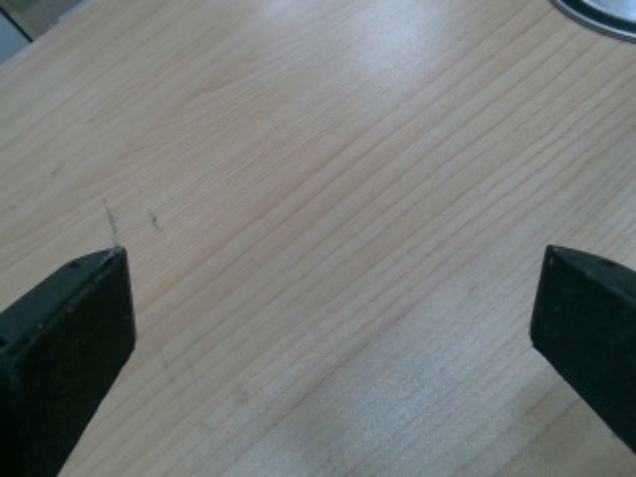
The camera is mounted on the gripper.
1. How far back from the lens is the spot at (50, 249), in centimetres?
21.9 cm.
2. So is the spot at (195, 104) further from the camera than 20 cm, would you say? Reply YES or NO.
YES.
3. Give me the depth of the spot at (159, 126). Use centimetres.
24.4 cm.
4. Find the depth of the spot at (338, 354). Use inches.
5.8 in.
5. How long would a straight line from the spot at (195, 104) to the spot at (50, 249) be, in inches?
4.5 in.
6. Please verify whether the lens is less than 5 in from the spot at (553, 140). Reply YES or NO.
NO.
